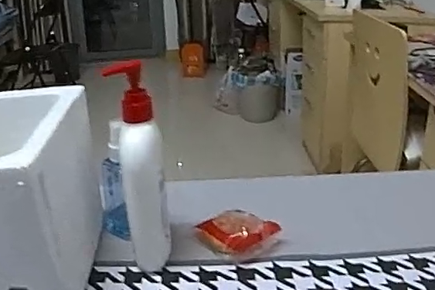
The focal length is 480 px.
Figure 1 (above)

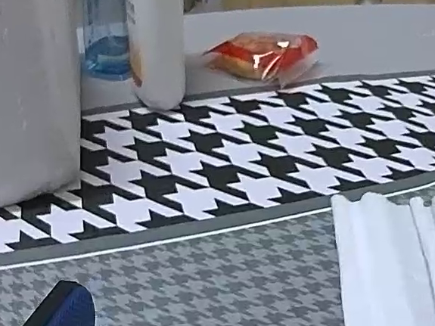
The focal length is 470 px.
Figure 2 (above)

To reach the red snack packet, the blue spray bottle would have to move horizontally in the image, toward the right.
